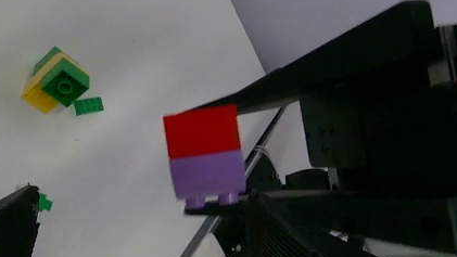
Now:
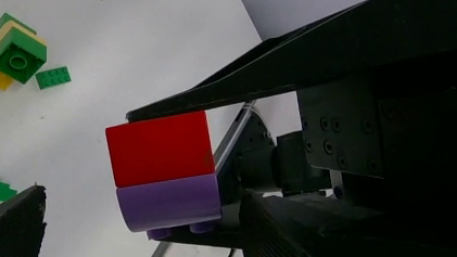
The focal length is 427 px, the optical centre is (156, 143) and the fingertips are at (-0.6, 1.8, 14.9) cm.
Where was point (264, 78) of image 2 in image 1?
[277, 86]
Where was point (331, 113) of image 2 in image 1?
[326, 122]
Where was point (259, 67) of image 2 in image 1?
[272, 80]
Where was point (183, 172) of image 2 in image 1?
[220, 148]
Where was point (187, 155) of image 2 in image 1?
[222, 136]
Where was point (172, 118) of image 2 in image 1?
[213, 110]
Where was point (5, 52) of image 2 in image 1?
[55, 78]
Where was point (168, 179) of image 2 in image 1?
[208, 153]
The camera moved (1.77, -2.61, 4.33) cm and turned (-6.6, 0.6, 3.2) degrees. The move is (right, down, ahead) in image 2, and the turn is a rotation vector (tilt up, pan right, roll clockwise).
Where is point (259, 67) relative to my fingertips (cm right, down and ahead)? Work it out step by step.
Same point in image 1: (272, 80)
Lens distortion: small
With the camera's turn undone = (272, 80) rotated by (6.6, -0.6, -3.2) degrees = (265, 22)
Disparity in y = 22 - 67 = -45 px
Pixels from centre = 22 - 143 = -121 px
Depth = (focal length * move down - pixels from centre * move ahead) / disparity = (427 * (-2.61) - (-121) * 4.33) / (-45) = (-1114.47 - (-523.93)) / (-45) = -590.54 / (-45) = 13.1 cm
Right of the camera = (x - centre x) * depth / focal length = (259 - 156) * 13.1 / 427 = 3.2 cm
Down from the camera = (y - centre y) * depth / focal length = (67 - 143) * 13.1 / 427 = -2.3 cm
From the fingertips = (right, down, depth) - fingertips = (3.2, -2.3, 13.1) - (-0.6, 1.8, 14.9) = (3.8, -4.1, -1.8) cm
Between the fingers? no
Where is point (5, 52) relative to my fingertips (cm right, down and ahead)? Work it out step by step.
Same point in image 1: (55, 78)
Lens distortion: small
With the camera's turn undone = (55, 78) rotated by (6.6, -0.6, -3.2) degrees = (43, 32)
Disparity in x = 43 - 5 = 38 px
Pixels from centre = 43 - 156 = -113 px
Depth = (focal length * move right - pixels from centre * move ahead) / disparity = (427 * 1.77 - (-113) * 4.33) / 38 = (755.79 - (-489.29)) / 38 = 1245.08 / 38 = 32.8 cm
Right of the camera = (x - centre x) * depth / focal length = (5 - 156) * 32.8 / 427 = -11.6 cm
Down from the camera = (y - centre y) * depth / focal length = (52 - 143) * 32.8 / 427 = -7.0 cm
From the fingertips = (right, down, depth) - fingertips = (-11.6, -7.0, 32.8) - (-0.6, 1.8, 14.9) = (-11.0, -8.8, 17.9) cm
Between the fingers? no
